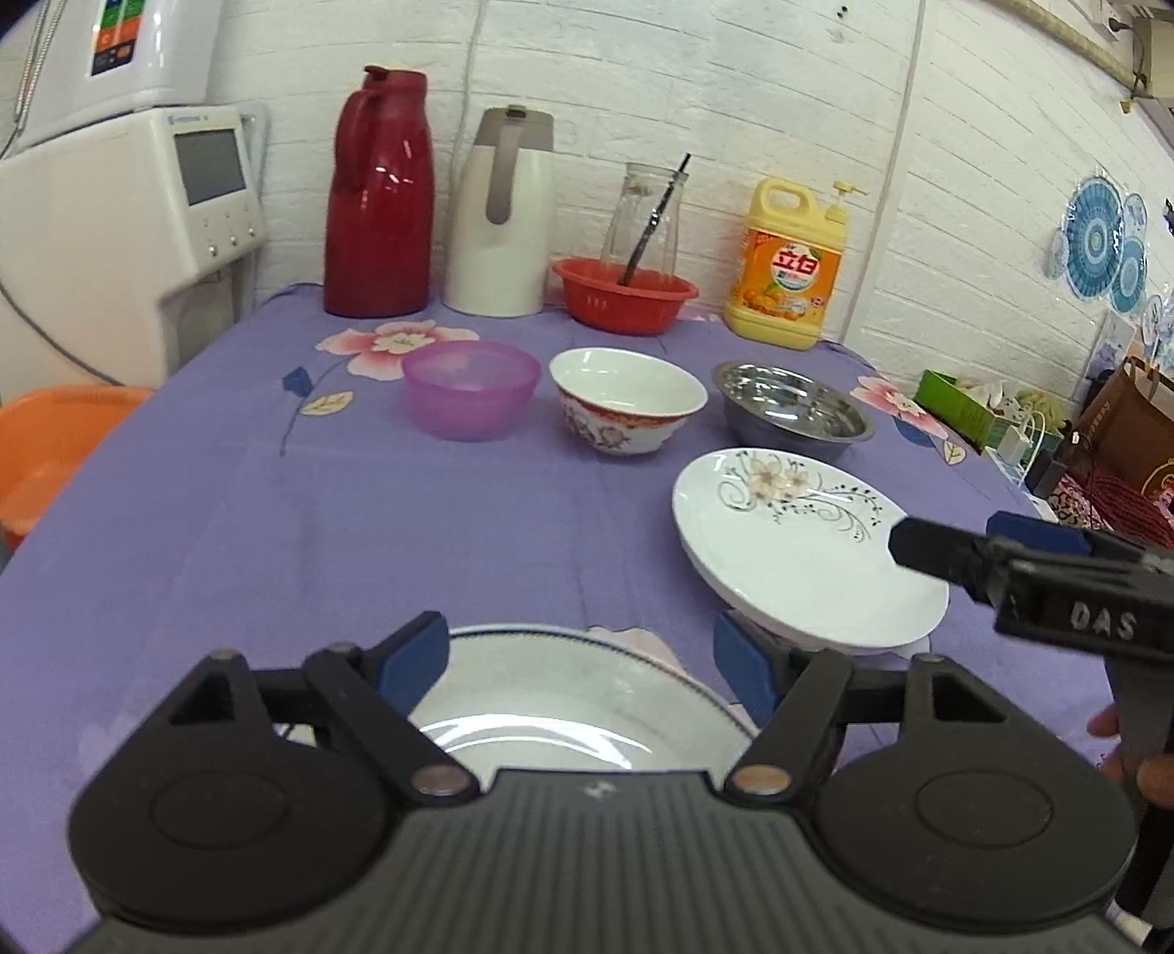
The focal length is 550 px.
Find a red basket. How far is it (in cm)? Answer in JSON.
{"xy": [646, 306], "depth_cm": 60.8}
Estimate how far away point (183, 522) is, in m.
0.244
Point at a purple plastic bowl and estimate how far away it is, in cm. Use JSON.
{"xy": [478, 409], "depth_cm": 35.1}
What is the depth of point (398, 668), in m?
0.107
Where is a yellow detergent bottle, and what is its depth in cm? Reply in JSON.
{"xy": [792, 249], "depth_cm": 66.3}
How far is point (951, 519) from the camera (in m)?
0.407
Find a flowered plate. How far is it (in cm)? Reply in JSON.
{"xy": [789, 538], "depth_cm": 33.7}
